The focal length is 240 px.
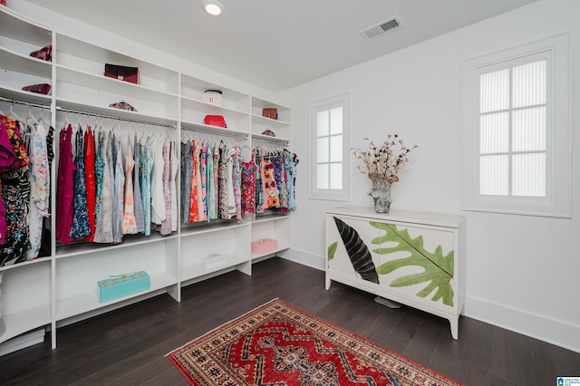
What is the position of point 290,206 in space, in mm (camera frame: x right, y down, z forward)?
(7, 196, 3605)

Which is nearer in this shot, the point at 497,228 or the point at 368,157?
the point at 497,228

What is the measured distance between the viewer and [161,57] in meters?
2.64

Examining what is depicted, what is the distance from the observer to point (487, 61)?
2113mm

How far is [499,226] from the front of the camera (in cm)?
206

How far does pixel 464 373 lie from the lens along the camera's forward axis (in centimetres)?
153

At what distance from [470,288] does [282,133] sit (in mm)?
3036

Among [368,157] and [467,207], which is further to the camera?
[368,157]

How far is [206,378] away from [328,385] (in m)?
0.74

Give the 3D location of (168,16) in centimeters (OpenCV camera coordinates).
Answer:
(-103, -150, 205)

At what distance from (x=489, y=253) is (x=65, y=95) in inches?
154

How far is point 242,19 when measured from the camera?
2092 mm

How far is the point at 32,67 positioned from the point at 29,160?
75 cm

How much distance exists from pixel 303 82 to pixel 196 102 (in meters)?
1.63

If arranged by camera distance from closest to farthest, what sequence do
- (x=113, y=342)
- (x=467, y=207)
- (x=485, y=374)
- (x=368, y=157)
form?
(x=485, y=374) < (x=113, y=342) < (x=467, y=207) < (x=368, y=157)

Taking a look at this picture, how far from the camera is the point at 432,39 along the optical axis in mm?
2398

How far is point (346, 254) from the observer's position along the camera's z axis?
8.28 feet

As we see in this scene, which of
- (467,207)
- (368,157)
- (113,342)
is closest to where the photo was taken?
(113,342)

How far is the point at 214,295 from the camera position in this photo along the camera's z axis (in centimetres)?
257

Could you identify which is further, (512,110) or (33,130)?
(512,110)

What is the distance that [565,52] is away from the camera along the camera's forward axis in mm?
1793

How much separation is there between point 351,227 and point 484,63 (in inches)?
73.9

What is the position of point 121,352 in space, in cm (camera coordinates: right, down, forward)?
(-119, 112, 171)
